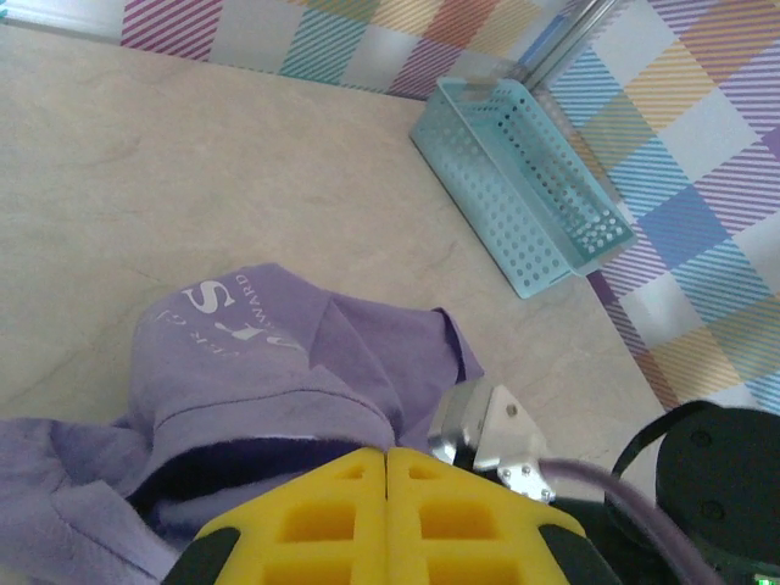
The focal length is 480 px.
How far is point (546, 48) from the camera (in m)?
0.747
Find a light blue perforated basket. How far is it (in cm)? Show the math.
Position in the image: (494, 165)
Edges: (449, 78), (584, 275)
Apparent size = √((584 - 449)² + (275 - 78)²) = 239 px
Physical size ≈ 29.1 cm
Distance = focal length × physical size / apparent size = 480 × 29.1 / 239 = 58.4 cm
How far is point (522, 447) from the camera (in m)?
0.216
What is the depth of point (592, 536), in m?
0.222
